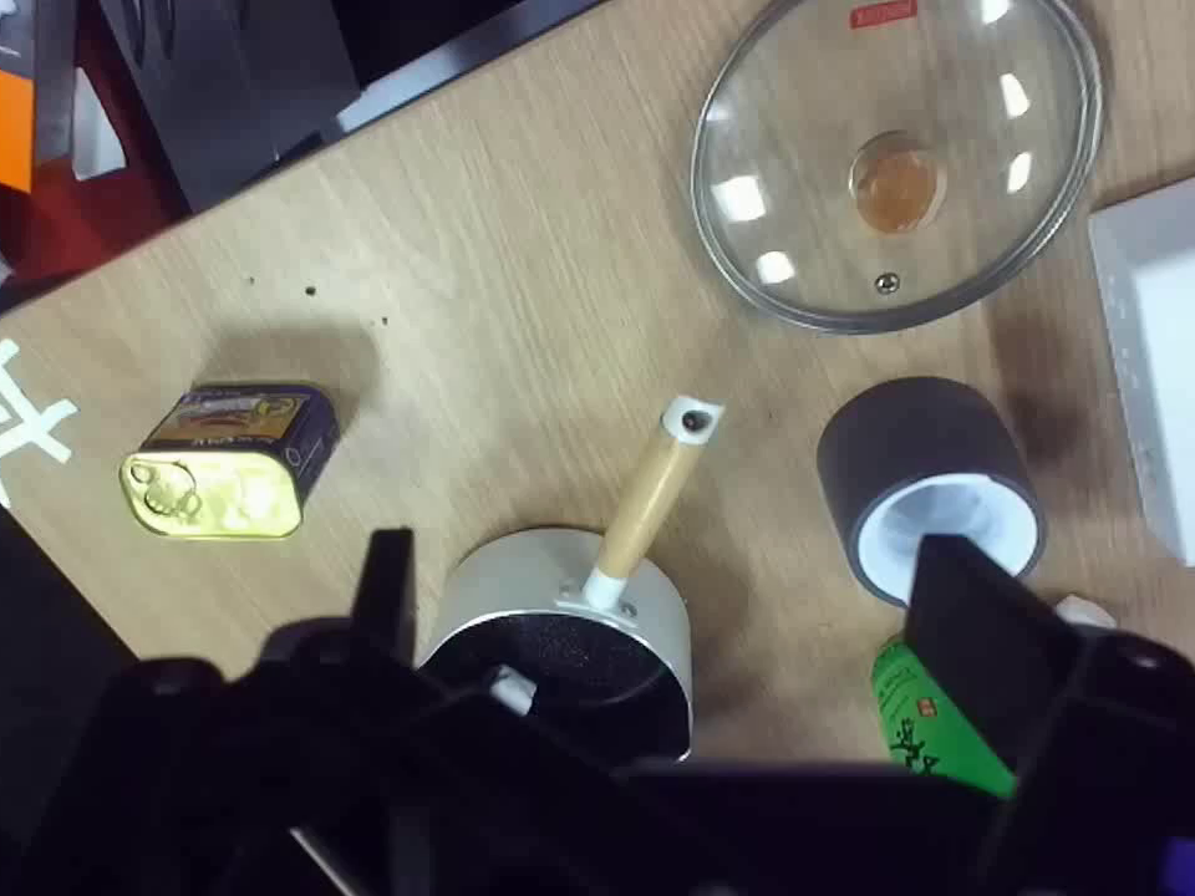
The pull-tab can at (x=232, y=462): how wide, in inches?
4.2 inches.
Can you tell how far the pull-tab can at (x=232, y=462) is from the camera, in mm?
475 millimeters.
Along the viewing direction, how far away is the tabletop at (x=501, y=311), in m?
0.490 meters.
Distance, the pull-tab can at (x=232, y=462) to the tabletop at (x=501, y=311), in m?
0.162 meters.
